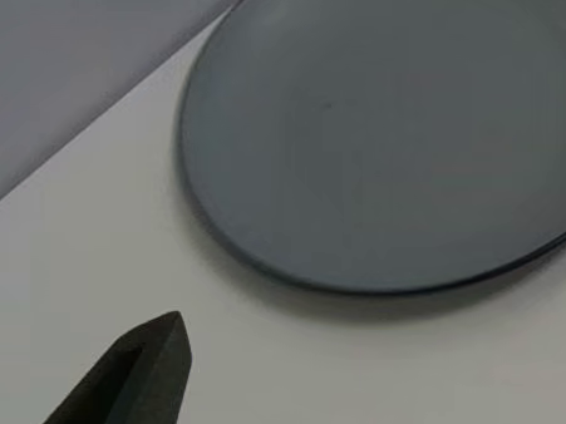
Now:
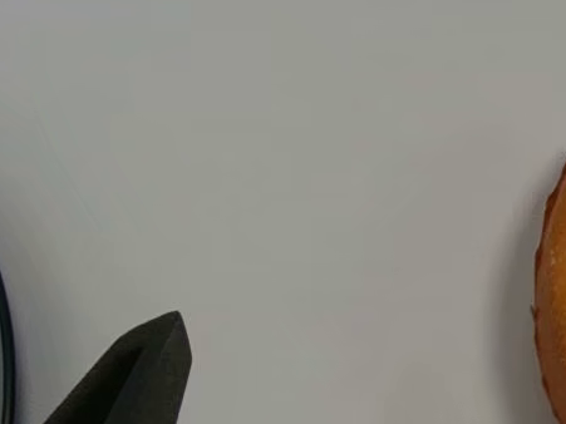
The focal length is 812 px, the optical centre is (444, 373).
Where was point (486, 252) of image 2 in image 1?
out of view
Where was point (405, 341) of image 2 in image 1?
out of view
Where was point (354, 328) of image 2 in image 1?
out of view
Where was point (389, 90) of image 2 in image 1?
out of view
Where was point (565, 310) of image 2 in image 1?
out of view
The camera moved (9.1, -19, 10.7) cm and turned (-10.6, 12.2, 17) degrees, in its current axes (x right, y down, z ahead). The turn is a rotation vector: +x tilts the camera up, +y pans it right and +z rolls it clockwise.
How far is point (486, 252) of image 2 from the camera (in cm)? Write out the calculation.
Match in image 1: out of view, so can't triangulate
Depth ≈ 22.9 cm
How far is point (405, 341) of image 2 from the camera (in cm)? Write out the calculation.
Match in image 1: out of view, so can't triangulate
Depth ≈ 22.5 cm
